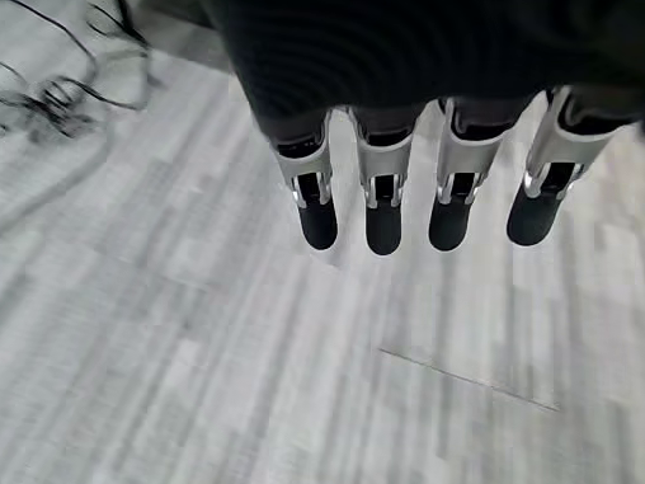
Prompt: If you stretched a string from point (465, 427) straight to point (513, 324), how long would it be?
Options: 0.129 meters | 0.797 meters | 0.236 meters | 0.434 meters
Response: 0.236 meters

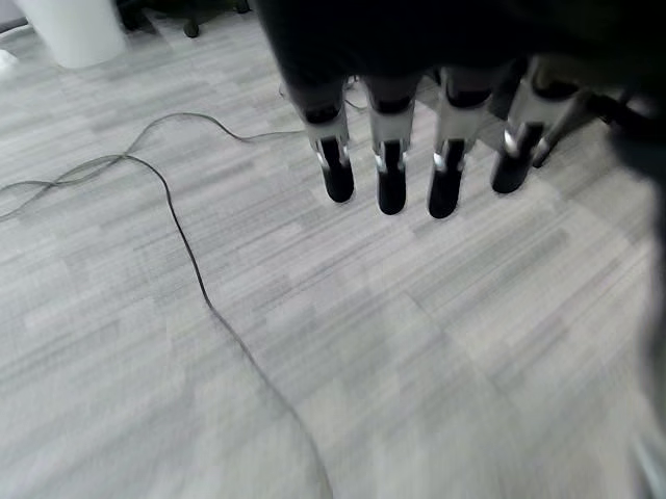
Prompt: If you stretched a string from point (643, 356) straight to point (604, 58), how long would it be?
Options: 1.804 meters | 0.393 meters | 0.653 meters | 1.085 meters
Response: 0.393 meters

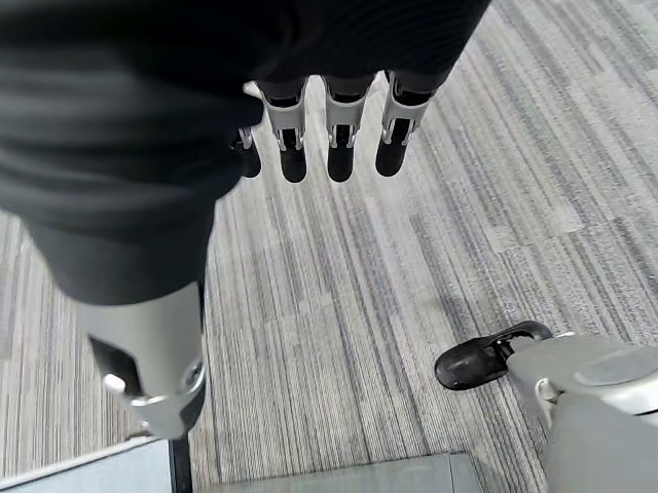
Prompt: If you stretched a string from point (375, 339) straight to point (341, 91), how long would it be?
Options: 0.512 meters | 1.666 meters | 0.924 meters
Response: 0.512 meters

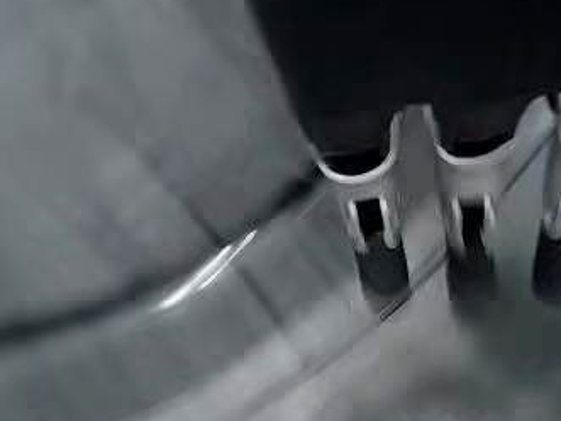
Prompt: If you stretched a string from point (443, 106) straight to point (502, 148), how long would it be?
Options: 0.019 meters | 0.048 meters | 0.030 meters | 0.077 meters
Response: 0.048 meters

